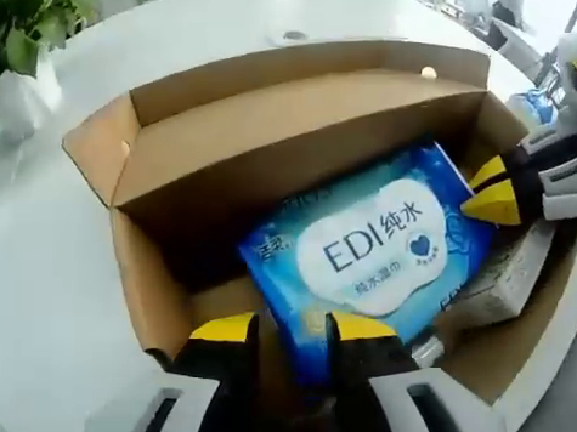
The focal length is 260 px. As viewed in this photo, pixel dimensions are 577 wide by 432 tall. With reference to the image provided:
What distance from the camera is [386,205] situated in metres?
0.160

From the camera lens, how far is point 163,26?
1.275ft

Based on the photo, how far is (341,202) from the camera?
0.525 ft

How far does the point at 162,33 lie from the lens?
36.7 cm

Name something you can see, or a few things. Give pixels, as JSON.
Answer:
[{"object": "white tabletop", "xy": [6, 276]}]

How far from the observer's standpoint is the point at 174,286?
0.433ft

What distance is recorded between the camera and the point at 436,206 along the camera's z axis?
0.531ft

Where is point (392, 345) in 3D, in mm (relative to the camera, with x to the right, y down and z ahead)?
(38, 48, 80)

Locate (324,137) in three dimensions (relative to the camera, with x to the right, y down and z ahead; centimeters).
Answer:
(1.9, -4.0, 12.5)

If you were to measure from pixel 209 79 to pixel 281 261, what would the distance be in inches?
7.06

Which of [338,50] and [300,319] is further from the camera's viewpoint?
[338,50]

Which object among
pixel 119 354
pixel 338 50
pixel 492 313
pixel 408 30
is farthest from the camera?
pixel 408 30

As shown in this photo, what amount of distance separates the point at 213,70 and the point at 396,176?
18.6cm

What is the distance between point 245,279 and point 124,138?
0.131 metres

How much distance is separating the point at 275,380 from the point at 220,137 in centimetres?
14.8

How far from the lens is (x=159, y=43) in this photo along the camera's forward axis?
1.124 ft

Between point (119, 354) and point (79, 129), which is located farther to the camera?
point (119, 354)

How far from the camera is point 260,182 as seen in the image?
0.426ft
